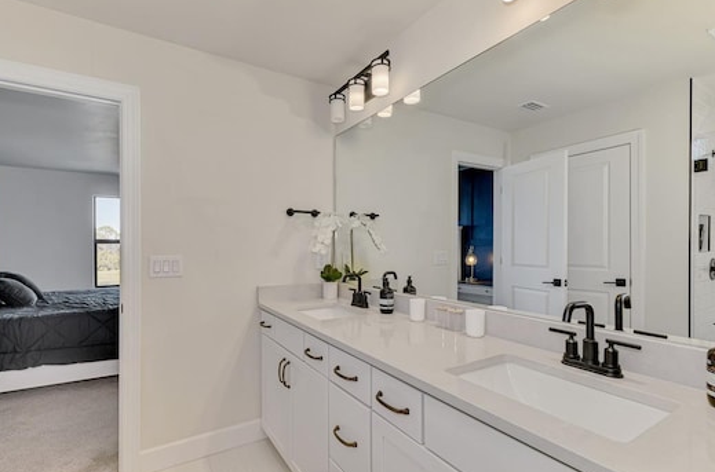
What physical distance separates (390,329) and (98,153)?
5.01 metres

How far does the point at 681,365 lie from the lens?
1.03m

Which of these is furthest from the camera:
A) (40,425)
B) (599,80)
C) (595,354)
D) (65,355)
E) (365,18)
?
(65,355)

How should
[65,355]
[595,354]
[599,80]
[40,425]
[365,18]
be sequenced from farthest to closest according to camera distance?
[65,355]
[40,425]
[365,18]
[599,80]
[595,354]

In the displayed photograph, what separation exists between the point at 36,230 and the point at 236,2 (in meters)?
5.99

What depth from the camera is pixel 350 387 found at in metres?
1.37

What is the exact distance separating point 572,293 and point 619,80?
72 centimetres

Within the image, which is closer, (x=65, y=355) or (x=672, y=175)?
(x=672, y=175)

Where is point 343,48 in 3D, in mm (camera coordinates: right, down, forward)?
(-87, -1087, 2239)

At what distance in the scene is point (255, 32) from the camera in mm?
2064

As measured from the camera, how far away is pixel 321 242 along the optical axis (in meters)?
2.44

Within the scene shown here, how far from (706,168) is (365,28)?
1.61m

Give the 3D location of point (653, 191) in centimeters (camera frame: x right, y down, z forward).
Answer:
(89, -13, 118)

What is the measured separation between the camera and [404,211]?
2265 millimetres

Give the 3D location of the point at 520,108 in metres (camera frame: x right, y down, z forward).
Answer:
(0.66, -0.52, 1.58)

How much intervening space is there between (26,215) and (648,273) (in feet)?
24.5

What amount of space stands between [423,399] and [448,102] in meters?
1.44

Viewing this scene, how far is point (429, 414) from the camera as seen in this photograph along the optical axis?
102 cm

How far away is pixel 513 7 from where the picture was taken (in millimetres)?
1538

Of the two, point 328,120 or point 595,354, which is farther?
point 328,120

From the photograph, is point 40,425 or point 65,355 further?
point 65,355

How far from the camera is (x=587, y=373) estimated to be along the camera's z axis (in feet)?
3.60

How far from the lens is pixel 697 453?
27.0 inches
